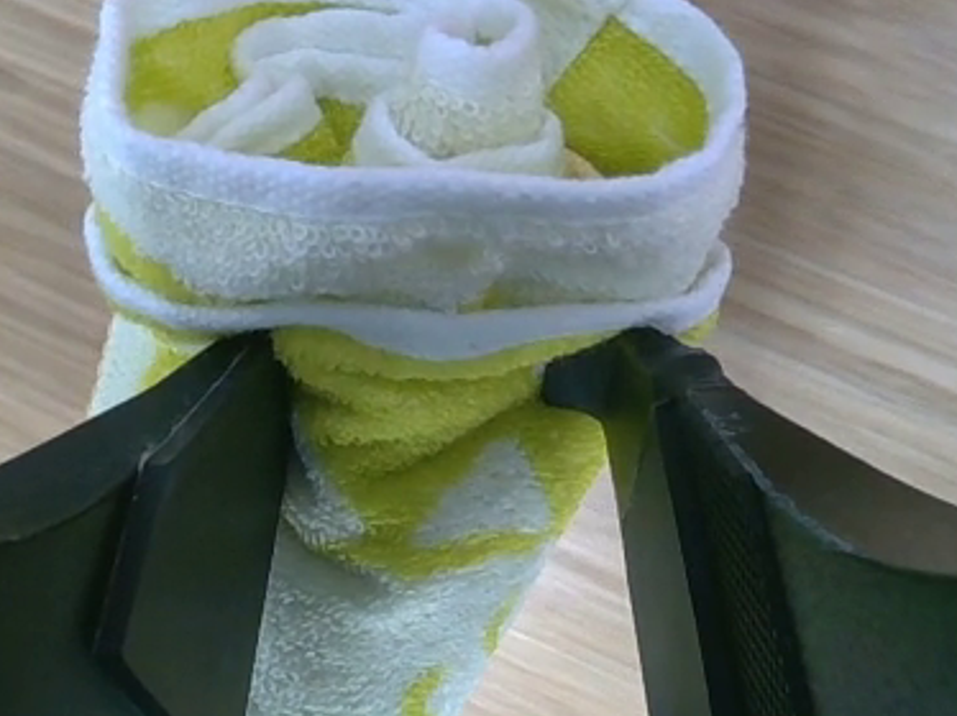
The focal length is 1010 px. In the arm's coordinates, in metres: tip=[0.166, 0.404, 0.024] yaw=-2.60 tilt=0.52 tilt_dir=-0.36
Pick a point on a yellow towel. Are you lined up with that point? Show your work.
Yellow towel: pixel (438, 177)
Going straight down, the gripper lands at: (448, 342)
Error right in the image ≈ 0.009 m
Error up in the image ≈ 0.040 m
Image right, in the arm's axes = (cos(yaw), sin(yaw)) = (cos(-2.60), sin(-2.60)) = (-0.857, -0.516)
Image up, in the arm's axes = (-sin(yaw), cos(yaw)) = (0.516, -0.857)
Move = error right × image right + error up × image up = 0.009 × (-0.857, -0.516) + 0.040 × (0.516, -0.857) = (0.013, -0.039) m
New position = tip + move = (0.166, 0.404) + (0.013, -0.039) = (0.179, 0.365) m
Distance to move = √(0.013² + (-0.039)²) = 0.041 m
Lined up (within 0.02 m)? 0.041 ≥ 0.02, so no
